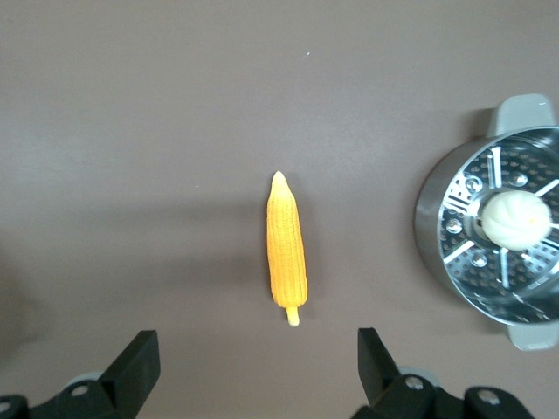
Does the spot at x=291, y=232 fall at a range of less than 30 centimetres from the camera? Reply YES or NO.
NO
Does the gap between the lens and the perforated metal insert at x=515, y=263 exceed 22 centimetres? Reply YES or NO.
YES
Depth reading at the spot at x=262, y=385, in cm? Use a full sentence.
The spot at x=262, y=385 has a depth from the camera of 48.8 centimetres.
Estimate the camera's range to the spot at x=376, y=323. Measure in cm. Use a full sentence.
Relative to the camera, the spot at x=376, y=323 sits at a depth of 47.3 centimetres.
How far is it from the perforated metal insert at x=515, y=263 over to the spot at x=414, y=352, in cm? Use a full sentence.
The 3D distance between the perforated metal insert at x=515, y=263 and the spot at x=414, y=352 comes to 18.5 centimetres.
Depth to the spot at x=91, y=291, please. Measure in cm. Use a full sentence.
In camera coordinates, the spot at x=91, y=291 has a depth of 47.9 centimetres.
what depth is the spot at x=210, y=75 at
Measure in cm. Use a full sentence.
The distance from the camera to the spot at x=210, y=75 is 43.9 centimetres.
